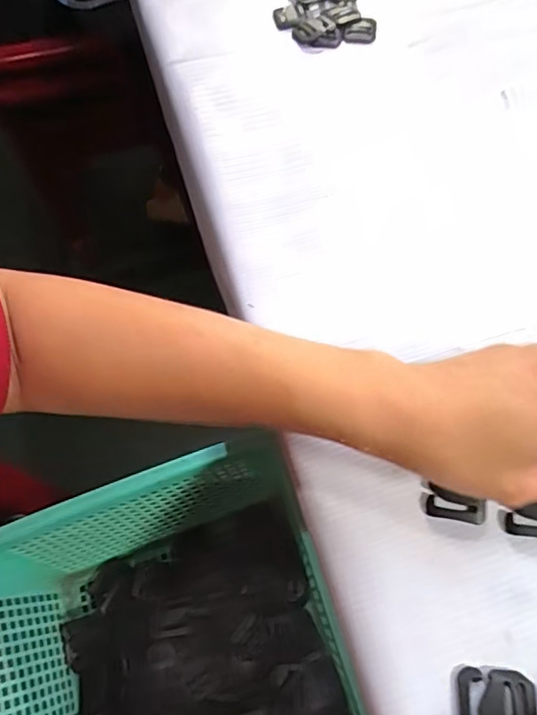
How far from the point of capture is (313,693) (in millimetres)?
374

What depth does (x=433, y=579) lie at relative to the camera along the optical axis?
0.257 metres

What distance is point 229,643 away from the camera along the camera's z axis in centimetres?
39.3

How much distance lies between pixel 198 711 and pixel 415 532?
0.735 ft

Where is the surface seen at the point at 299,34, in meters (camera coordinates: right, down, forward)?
(0.030, -0.290, 0.470)

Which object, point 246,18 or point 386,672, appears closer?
point 386,672

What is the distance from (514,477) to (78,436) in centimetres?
40.1

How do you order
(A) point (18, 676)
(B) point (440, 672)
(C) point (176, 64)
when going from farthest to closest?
(C) point (176, 64) → (A) point (18, 676) → (B) point (440, 672)

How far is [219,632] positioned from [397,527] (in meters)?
0.197

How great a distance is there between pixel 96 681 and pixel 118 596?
0.055 metres

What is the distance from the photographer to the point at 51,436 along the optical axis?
502 millimetres

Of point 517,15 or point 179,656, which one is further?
point 517,15

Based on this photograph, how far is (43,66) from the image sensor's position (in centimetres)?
80.4

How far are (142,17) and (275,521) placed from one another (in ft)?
1.536

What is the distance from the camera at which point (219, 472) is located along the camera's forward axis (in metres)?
0.390

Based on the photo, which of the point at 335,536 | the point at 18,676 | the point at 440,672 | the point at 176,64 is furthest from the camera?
the point at 176,64

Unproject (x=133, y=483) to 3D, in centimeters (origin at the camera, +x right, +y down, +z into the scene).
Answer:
(-8.7, 8.3, 36.4)

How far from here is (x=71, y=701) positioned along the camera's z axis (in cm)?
39.7

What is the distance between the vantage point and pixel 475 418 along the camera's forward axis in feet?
0.688

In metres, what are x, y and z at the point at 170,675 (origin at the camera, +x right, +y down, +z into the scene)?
(-0.067, 0.225, 0.388)

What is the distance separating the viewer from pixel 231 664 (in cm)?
38.7

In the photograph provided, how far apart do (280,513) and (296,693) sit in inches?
4.80

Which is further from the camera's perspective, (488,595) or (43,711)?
(43,711)
